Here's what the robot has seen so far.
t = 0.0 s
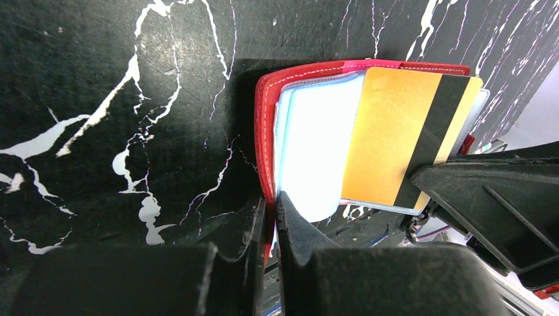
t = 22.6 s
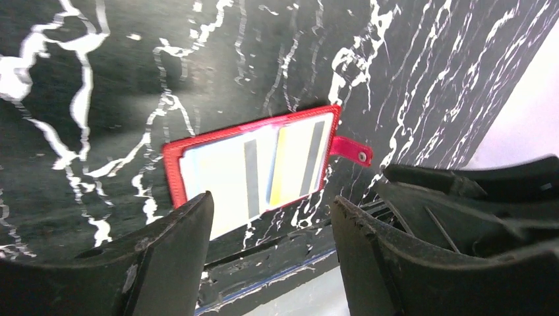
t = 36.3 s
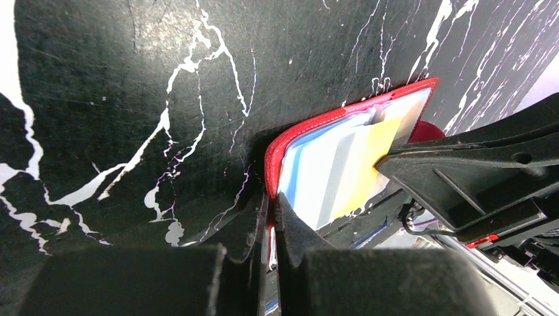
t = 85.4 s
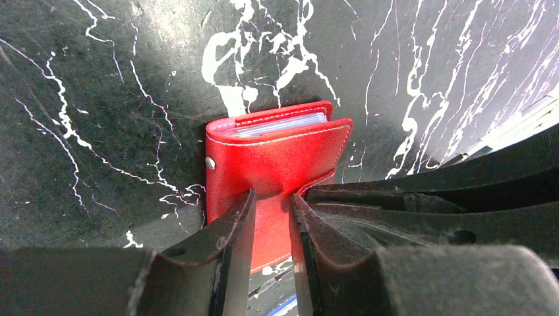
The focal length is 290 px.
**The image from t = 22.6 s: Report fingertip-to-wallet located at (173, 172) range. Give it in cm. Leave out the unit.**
8.7

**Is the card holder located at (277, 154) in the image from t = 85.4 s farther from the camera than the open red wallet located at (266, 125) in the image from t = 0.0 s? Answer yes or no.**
Yes.

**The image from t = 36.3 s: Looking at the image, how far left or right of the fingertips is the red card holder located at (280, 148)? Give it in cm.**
0.5 right

